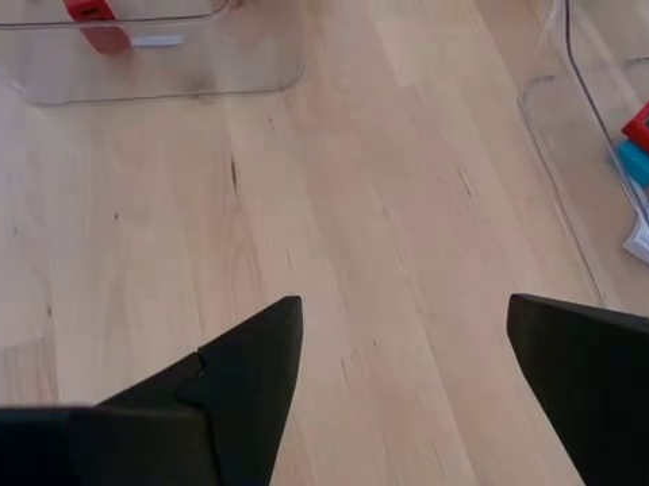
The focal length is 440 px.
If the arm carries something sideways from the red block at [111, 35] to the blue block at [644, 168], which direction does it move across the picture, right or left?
right

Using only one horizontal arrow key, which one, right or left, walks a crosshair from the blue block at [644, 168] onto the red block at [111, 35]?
left

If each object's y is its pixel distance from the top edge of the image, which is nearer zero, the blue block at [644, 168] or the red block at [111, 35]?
the red block

